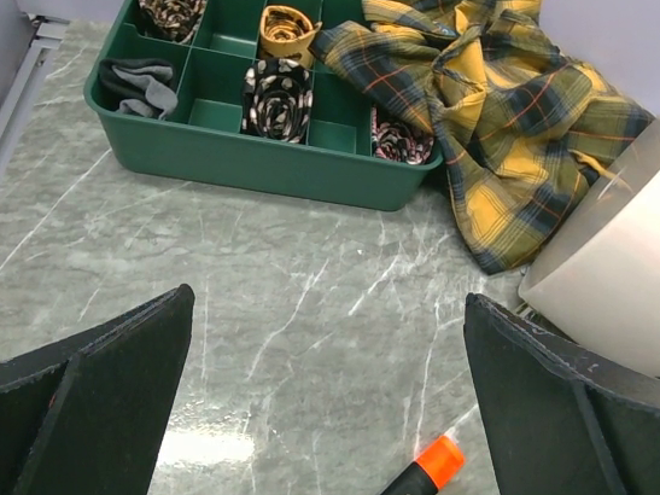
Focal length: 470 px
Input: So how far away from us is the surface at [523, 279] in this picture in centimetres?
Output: 44.4 cm.
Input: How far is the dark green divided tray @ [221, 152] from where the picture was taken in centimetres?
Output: 40.8 cm.
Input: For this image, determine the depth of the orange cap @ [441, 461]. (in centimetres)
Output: 35.5 cm.
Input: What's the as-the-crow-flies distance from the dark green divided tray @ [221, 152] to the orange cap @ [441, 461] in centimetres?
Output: 30.7 cm.
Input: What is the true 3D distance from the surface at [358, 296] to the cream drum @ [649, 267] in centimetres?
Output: 22.8 cm.
